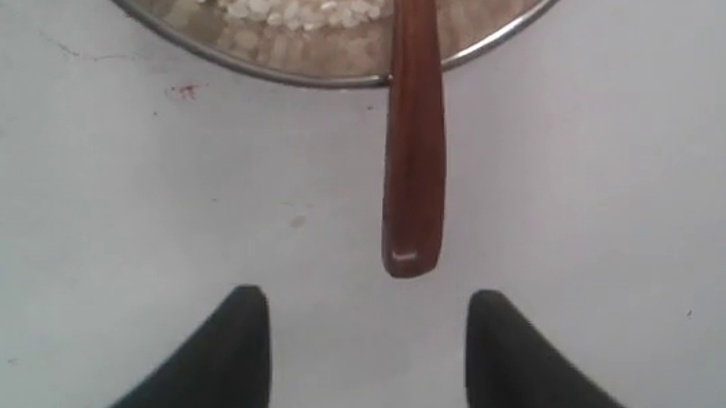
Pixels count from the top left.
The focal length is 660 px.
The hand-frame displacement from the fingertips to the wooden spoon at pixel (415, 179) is 1.0cm right, 2.1cm up and 5.0cm forward.
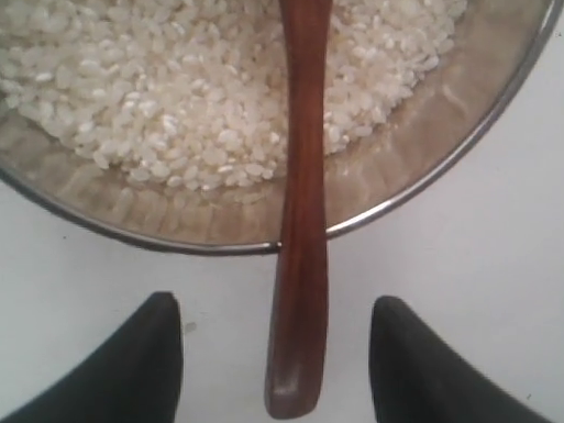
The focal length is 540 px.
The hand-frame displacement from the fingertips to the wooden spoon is 0.4cm right, 0.3cm up and 2.0cm forward.
